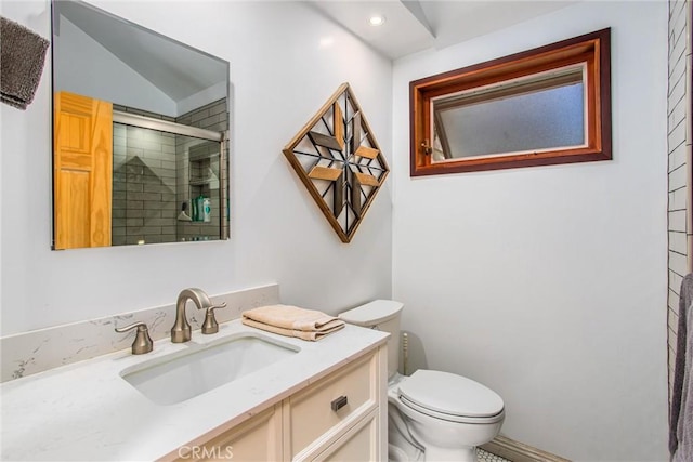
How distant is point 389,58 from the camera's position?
2.21m

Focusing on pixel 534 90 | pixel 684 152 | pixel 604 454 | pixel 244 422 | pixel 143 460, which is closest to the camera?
pixel 143 460

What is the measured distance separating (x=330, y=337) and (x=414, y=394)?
646 millimetres

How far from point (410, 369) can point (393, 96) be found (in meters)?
1.82

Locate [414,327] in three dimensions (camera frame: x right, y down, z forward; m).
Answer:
(0.44, 0.62, 2.16)

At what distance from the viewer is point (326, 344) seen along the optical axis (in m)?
1.07

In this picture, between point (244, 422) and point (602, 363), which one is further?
point (602, 363)

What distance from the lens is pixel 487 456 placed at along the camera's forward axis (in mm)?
1820

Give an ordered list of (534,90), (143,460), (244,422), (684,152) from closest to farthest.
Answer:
1. (143,460)
2. (244,422)
3. (684,152)
4. (534,90)

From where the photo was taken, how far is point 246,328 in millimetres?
1219

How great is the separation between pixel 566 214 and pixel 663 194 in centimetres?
36

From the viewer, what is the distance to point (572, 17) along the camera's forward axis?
1662 mm

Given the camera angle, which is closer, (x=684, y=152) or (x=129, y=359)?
(x=129, y=359)

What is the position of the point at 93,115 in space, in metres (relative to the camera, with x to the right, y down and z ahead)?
(-0.73, -0.34, 0.97)

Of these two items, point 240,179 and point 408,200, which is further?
point 408,200

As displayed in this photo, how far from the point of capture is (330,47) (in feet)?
5.77

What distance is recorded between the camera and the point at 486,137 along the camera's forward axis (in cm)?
200

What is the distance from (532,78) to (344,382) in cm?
189

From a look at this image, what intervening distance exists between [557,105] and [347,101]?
1.14 meters

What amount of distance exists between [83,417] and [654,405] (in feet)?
6.84

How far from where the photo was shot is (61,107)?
91cm

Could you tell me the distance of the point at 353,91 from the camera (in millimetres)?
1914

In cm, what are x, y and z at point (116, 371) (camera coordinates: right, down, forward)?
(-61, 37, 89)
